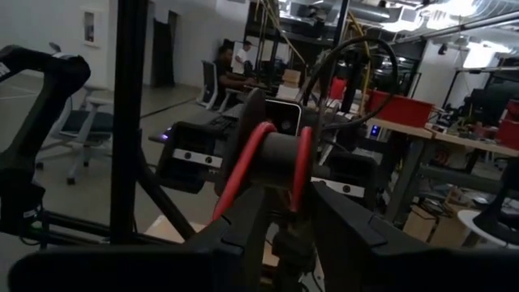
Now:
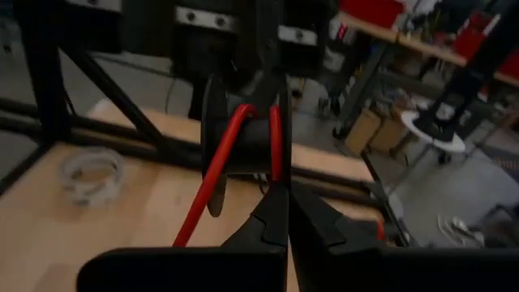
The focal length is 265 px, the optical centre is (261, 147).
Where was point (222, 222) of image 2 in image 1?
out of view
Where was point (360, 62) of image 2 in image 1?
[399, 158]
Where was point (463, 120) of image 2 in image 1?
out of view
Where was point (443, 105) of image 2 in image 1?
[506, 199]
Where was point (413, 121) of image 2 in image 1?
[474, 220]
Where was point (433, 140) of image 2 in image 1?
[506, 244]
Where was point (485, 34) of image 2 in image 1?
out of view
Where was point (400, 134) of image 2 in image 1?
[462, 233]
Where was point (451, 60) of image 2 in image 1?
[499, 151]
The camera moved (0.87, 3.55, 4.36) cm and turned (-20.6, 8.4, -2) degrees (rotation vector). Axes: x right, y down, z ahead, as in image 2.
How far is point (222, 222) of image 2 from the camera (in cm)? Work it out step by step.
In image 1: out of view, so can't triangulate
Estimated depth ≈ 48.0 cm
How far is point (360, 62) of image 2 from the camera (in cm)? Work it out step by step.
In image 1: (399, 158)
Lens distortion: small
With the camera's turn undone = (399, 158) rotated by (20.6, -8.4, 2) degrees = (359, 66)
Disparity in y = 66 − 62 = 4 px, too small to triangulate
Estimated depth ≈ 245.7 cm
